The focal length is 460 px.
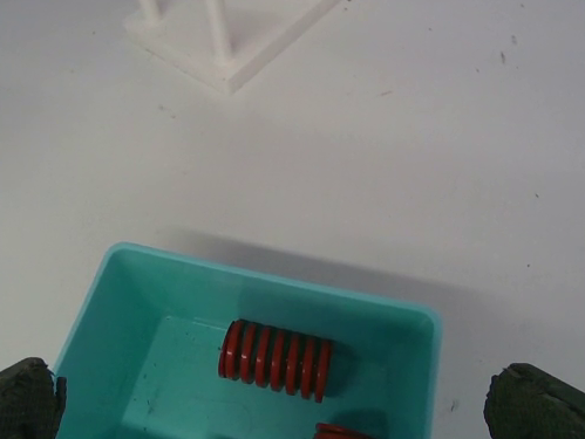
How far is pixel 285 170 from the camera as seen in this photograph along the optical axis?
0.31 m

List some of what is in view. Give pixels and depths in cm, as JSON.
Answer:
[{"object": "teal bin", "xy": [154, 369], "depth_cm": 24.1}]

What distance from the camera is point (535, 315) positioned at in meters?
0.26

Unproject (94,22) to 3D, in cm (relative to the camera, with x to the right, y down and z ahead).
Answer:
(-17.8, -17.7, 40.2)

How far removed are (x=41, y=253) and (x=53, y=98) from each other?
0.462 ft

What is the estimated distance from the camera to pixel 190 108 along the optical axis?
0.34 m

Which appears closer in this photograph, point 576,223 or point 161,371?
point 161,371

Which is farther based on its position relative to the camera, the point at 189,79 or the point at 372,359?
the point at 189,79

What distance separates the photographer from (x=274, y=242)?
0.930 feet

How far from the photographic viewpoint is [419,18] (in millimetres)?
391

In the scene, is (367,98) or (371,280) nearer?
(371,280)

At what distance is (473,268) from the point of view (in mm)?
272

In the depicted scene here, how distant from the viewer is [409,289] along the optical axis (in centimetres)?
26.6

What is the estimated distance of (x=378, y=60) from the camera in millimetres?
365

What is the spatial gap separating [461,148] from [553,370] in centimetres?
15.0

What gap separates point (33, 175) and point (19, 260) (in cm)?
6.9

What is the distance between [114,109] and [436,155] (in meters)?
0.24

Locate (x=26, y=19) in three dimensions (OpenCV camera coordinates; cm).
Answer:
(-24.5, -18.5, 40.9)
